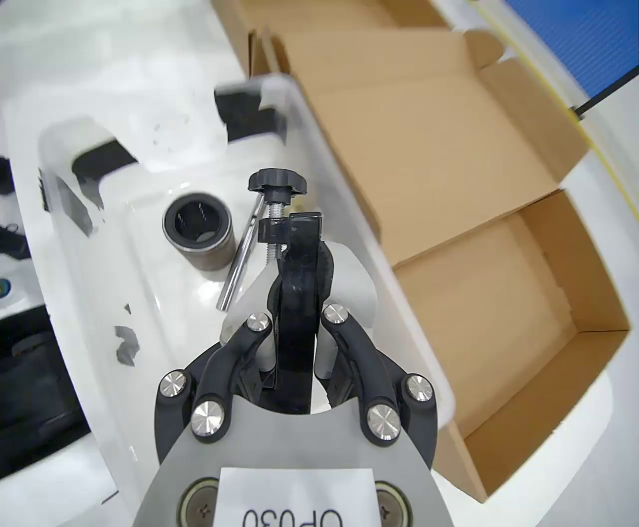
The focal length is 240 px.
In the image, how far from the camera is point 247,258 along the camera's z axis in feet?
0.831

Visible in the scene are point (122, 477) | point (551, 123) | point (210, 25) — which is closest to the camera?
point (122, 477)

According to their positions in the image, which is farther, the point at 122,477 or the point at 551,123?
the point at 551,123

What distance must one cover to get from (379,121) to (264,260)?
0.204m

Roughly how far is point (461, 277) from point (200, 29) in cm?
49.2

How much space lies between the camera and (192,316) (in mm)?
233

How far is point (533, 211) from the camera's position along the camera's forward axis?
1.074 feet

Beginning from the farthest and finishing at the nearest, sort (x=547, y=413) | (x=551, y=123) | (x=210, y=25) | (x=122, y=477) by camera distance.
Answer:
(x=210, y=25), (x=551, y=123), (x=547, y=413), (x=122, y=477)

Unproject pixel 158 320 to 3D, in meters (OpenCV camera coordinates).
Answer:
(-0.141, 0.058, 0.227)

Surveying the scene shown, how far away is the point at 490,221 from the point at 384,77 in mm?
217

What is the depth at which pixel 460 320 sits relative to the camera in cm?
28.4

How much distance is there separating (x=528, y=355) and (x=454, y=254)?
166 mm

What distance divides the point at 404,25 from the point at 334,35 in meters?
0.238

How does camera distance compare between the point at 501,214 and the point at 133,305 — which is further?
the point at 501,214

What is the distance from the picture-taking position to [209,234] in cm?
24.0

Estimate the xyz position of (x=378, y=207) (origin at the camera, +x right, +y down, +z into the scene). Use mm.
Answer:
(68, -50, 230)

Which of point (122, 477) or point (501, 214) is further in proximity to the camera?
point (501, 214)

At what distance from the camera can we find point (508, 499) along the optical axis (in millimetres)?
245

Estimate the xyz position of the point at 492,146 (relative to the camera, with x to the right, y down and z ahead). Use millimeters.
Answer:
(237, -144, 286)

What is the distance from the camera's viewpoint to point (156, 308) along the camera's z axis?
9.01 inches

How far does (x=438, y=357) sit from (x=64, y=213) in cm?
36.1

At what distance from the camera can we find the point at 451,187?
253 millimetres

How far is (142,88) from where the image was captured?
280 mm
